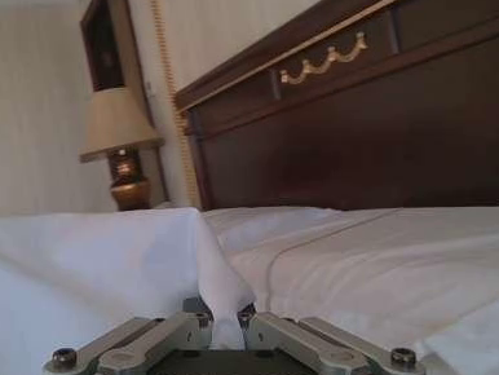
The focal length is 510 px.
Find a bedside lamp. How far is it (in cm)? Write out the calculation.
Pixel: (120, 128)
Edges: (113, 195), (130, 91)
Size in the image = sqrt((130 - 113)^2 + (195 - 91)^2) = 105 px
True size ≈ 53.4 cm
Distance = focal length * true size / size in the image = 510 * 53.4 / 105 = 259.4 cm
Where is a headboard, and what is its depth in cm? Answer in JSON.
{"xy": [445, 82], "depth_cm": 99.1}
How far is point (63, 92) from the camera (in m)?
3.742
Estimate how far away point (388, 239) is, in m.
0.768
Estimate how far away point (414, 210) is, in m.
0.972
